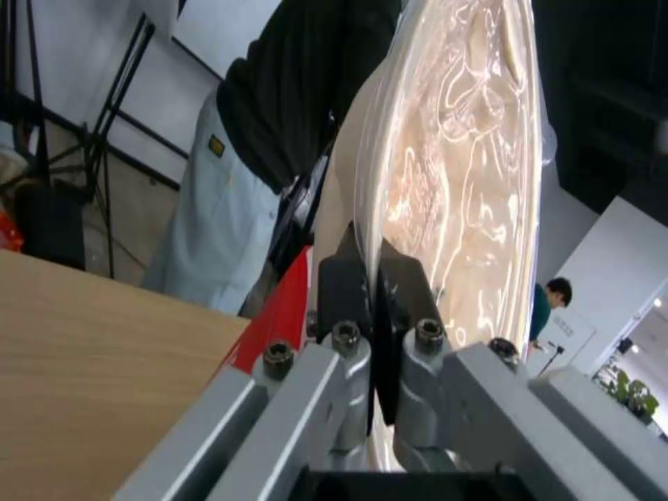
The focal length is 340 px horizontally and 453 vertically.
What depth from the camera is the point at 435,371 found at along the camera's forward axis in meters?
0.090

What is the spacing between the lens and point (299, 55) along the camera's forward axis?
0.899 m

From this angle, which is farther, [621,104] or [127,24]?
[621,104]

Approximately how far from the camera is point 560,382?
0.077 metres

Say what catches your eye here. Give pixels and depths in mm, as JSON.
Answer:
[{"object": "bowl", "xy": [458, 168], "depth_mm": 182}]

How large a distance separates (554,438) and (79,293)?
0.552 m

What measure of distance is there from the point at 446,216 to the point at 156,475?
158mm

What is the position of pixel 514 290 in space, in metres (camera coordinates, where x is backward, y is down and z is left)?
(-0.188, 0.016, -0.101)

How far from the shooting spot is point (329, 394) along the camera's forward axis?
81mm

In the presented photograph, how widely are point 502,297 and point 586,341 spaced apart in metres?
5.521

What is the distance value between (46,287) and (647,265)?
19.236 feet

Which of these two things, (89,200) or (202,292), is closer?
(202,292)

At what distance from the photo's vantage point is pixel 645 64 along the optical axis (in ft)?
11.637

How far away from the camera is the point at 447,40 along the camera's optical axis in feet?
0.526

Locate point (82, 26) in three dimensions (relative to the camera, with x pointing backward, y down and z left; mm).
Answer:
(-1902, -965, 1425)

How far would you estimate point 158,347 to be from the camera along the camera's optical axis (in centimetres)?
49.4

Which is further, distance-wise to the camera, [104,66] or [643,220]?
[643,220]

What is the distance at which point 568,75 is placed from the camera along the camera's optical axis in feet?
13.216
